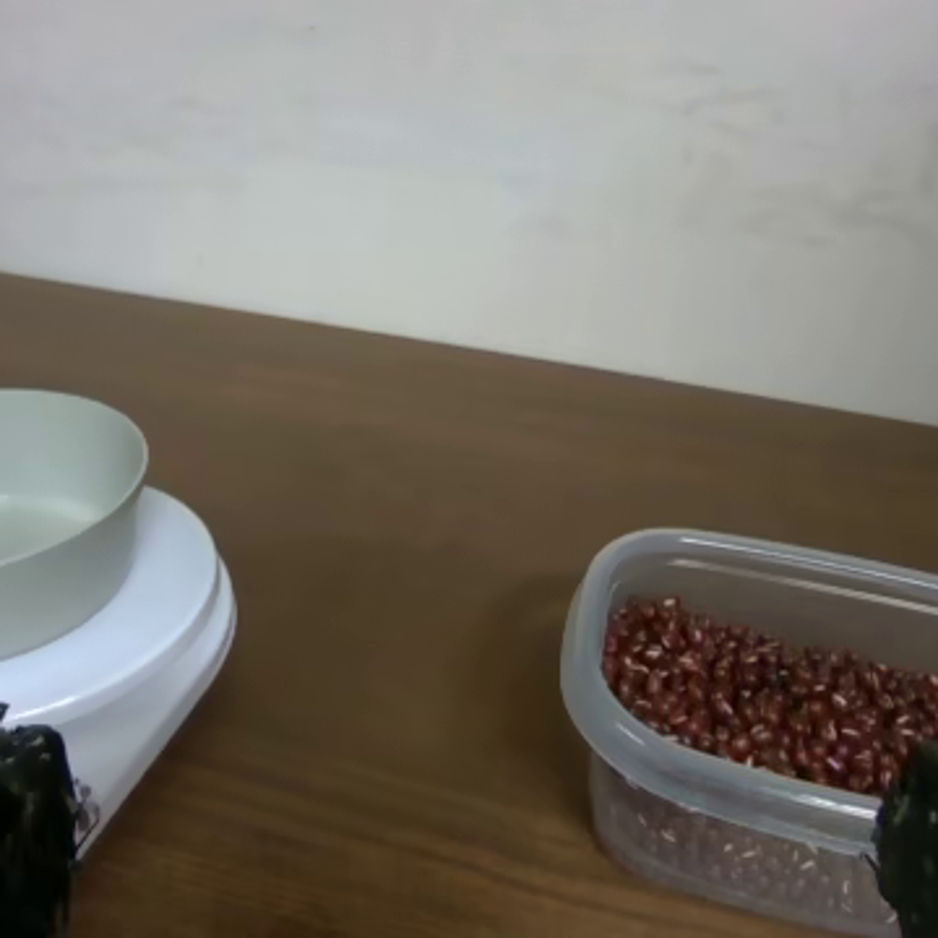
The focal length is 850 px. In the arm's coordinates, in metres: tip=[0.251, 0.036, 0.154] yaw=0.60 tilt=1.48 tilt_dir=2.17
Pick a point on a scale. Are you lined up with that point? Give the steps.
Scale: at (147, 655)
Spot straight below the gripper: below the picture
Gap right in the picture ≈ -0.106 m
Gap up in the picture ≈ 0.149 m
Picture right, in the arm's axes = (cos(yaw), sin(yaw)) = (cos(0.60), sin(0.60)) = (0.825, 0.565)
Picture up, in the arm's axes = (-sin(yaw), cos(yaw)) = (-0.565, 0.825)
Move = gap right × picture right + gap up × picture up = -0.106 × (0.825, 0.565) + 0.149 × (-0.565, 0.825) = (-0.172, 0.063) m
Target = tip + move = (0.251, 0.036) + (-0.172, 0.063) = (0.079, 0.099) m
Length of the move = √((-0.172)² + 0.063²) = 0.183 m
Lined up (within 0.02 m)? 0.183 ≥ 0.02, so no
